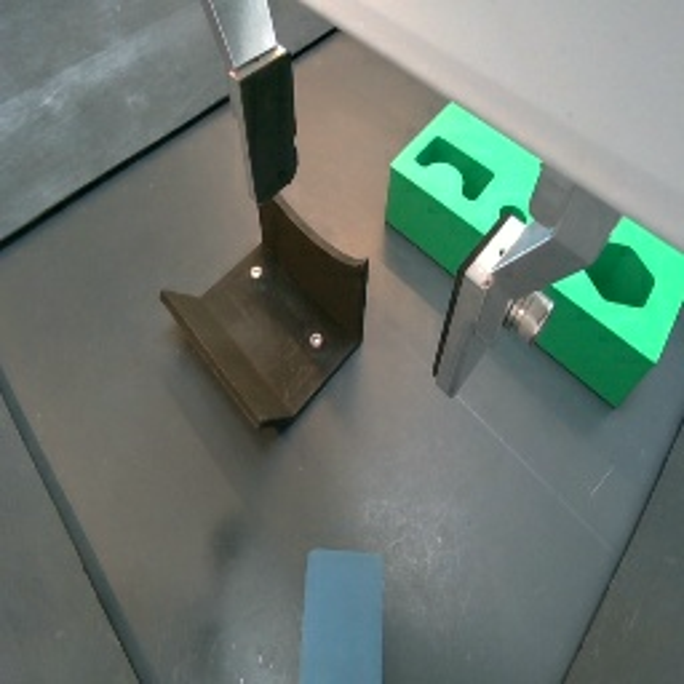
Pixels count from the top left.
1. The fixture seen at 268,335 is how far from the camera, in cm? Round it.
34 centimetres.
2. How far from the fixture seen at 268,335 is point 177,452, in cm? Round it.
10 centimetres.
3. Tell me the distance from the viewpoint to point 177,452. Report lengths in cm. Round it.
31 centimetres.
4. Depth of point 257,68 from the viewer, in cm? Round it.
15 centimetres.
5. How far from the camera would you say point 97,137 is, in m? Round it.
0.42 metres.
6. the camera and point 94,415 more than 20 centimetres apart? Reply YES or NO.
YES.
